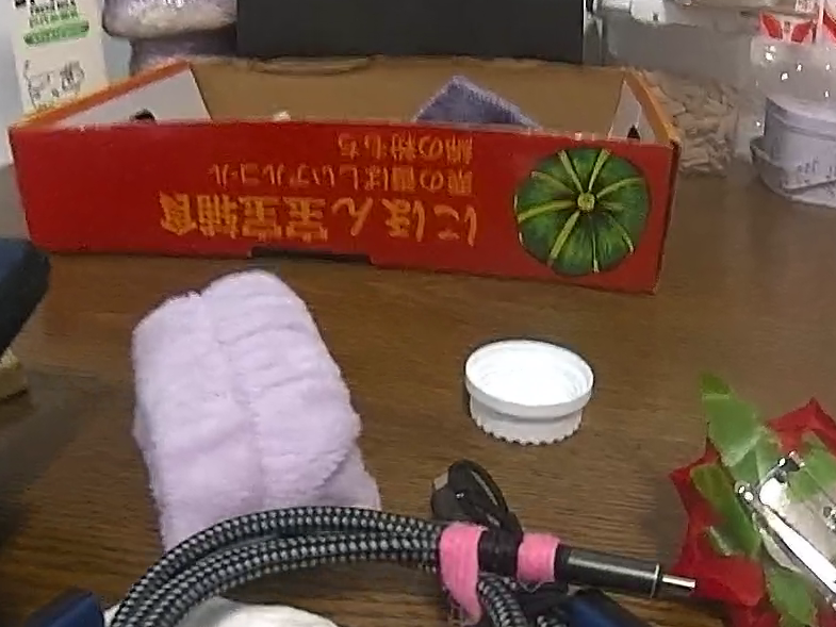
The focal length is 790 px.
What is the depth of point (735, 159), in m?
0.520
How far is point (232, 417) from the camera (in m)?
0.195
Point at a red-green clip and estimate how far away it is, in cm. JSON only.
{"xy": [786, 525], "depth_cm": 15.7}
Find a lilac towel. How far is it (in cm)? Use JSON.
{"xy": [248, 392], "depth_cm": 20.2}
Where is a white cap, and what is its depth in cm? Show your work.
Location: (530, 389)
Edge pixels: (465, 392), (592, 392)
Apparent size = 592 − 465 = 127 px
Real size ≈ 3.9 cm
Distance from the camera = focal length × real size ÷ apparent size = 790 × 3.9 ÷ 127 = 24.3 cm
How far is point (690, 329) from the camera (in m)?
0.302
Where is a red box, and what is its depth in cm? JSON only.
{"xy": [344, 200], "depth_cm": 34.3}
